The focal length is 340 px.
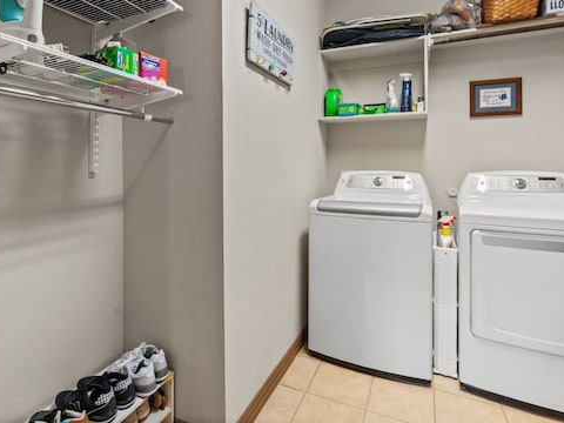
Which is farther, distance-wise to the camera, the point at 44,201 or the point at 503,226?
the point at 503,226

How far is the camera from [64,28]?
1210 millimetres

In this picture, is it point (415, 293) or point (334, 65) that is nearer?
point (415, 293)

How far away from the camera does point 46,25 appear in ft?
3.76

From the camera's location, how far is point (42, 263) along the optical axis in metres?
1.16

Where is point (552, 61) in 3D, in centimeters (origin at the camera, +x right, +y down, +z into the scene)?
(165, -92, 213)

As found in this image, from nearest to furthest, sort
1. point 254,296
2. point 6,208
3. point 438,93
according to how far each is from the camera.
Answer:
point 6,208 → point 254,296 → point 438,93

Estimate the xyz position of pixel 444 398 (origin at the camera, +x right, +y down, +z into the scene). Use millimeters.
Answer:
(801, 927, 1696)

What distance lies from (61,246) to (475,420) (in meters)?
1.92

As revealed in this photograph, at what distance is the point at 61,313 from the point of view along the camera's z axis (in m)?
1.23

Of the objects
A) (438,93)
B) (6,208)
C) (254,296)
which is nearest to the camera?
(6,208)

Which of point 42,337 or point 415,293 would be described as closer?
point 42,337

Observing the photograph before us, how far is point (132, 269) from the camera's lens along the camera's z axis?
1478 mm

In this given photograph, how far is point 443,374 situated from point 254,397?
106 cm

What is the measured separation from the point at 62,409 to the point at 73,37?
1321mm

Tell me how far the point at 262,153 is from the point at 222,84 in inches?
16.0

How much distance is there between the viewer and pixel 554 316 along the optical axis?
61.0 inches

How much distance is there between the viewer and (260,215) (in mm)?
1572

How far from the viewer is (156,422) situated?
128 cm

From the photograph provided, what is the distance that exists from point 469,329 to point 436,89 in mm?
1561

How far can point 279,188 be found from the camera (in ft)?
5.84

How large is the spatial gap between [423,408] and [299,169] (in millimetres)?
1387

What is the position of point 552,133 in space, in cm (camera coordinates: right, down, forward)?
(167, -48, 215)
